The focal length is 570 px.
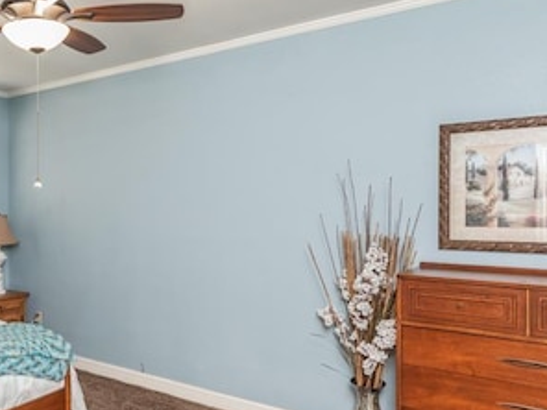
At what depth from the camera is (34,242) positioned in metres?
5.00

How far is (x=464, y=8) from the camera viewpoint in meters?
3.32

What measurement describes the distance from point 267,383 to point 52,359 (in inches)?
56.3

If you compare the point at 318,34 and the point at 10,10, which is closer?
the point at 10,10

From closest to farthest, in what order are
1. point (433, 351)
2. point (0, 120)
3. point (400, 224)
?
point (433, 351) < point (400, 224) < point (0, 120)

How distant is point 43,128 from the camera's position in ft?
16.3

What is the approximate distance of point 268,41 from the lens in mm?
3840

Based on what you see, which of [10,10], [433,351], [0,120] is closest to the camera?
[10,10]

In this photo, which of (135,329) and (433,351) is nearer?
(433,351)

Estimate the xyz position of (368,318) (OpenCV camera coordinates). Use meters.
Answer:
(0.50, 0.64, 3.32)

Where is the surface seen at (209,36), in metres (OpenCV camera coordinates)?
(-0.44, -1.12, 3.81)

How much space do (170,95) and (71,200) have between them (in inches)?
54.3

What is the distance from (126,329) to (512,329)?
284 cm

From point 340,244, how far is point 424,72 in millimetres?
1069

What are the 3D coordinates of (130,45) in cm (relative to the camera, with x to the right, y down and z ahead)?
(-101, -112, 390)

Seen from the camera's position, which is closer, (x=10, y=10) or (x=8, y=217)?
(x=10, y=10)

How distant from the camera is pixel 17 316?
4733mm

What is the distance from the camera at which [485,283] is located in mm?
2770

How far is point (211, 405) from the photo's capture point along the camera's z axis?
13.1ft

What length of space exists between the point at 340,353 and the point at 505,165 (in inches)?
54.6

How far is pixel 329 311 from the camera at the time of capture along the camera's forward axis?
139 inches

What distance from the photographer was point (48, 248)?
16.1 feet

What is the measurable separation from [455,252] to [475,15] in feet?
4.06
